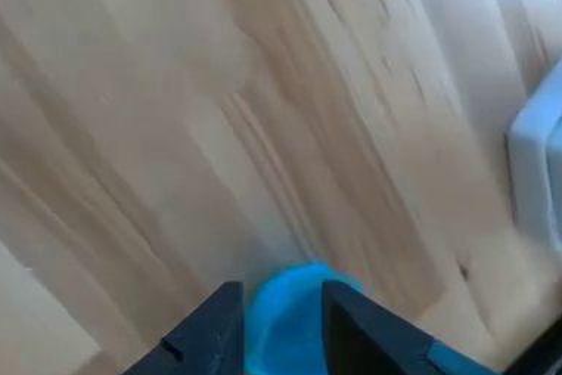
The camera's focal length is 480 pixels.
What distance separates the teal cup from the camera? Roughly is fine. 23 cm
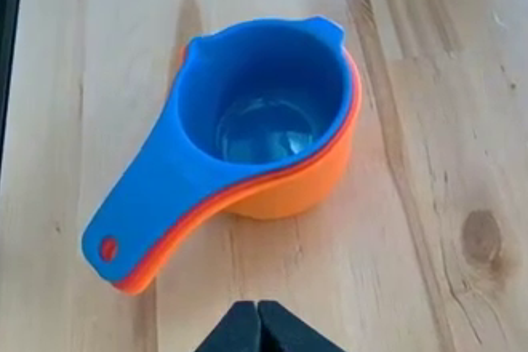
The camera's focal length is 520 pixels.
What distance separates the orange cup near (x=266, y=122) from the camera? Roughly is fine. 26 cm
